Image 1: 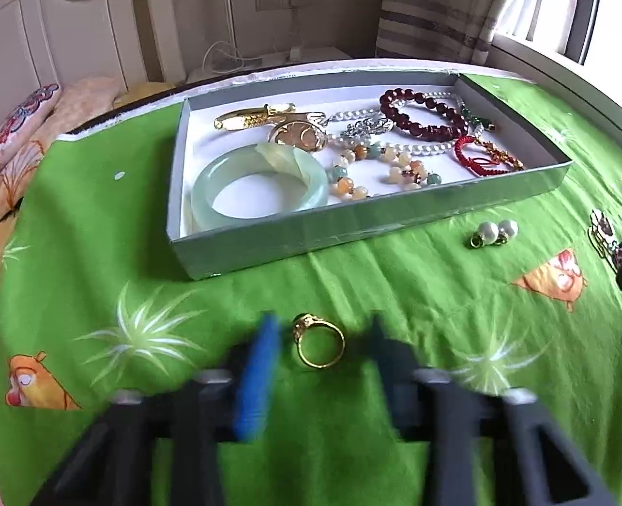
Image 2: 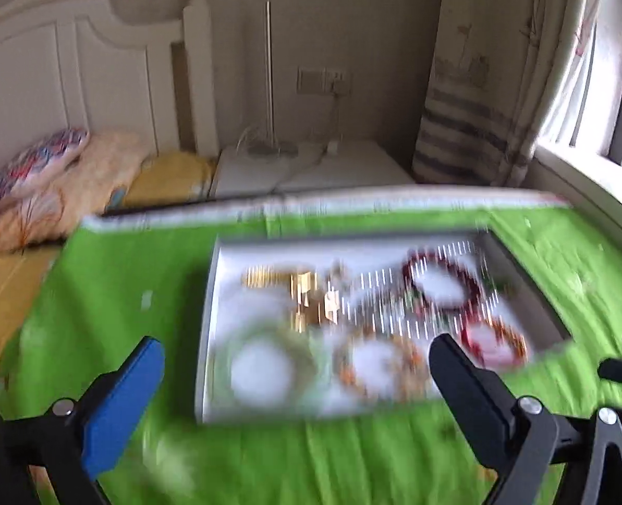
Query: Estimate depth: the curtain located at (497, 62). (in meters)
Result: 0.592
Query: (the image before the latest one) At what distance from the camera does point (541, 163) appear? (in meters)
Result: 0.196
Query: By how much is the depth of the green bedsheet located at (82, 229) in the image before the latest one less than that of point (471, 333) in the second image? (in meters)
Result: 0.075
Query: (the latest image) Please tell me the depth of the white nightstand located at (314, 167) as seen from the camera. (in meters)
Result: 0.840
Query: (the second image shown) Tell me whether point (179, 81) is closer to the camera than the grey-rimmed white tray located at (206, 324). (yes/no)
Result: no
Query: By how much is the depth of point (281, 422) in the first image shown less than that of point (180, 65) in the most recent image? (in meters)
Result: 0.679
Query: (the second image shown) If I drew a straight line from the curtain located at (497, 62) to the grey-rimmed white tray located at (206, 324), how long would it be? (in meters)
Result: 0.834
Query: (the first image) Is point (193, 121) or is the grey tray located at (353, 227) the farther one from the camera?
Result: point (193, 121)
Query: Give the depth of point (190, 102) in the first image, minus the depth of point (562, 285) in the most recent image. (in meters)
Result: -0.068
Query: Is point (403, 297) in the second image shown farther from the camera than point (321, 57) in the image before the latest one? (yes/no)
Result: no
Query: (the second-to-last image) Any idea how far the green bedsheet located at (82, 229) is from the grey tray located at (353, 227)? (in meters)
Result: 0.180
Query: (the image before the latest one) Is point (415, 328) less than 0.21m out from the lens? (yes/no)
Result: yes
